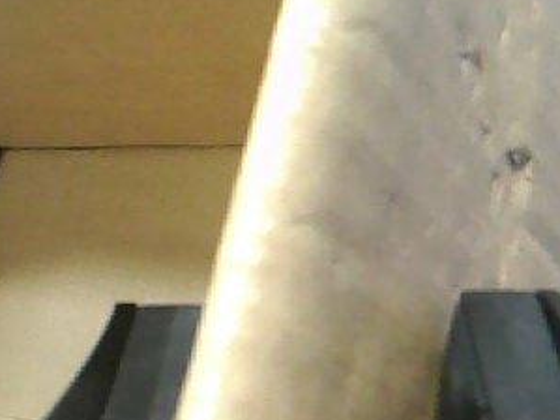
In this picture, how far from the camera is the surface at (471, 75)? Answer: 11.3 cm
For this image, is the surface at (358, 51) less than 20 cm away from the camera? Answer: yes
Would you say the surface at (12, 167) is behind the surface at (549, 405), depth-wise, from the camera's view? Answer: yes
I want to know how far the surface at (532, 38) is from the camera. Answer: 13.4 cm
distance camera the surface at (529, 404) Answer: 9.0 cm
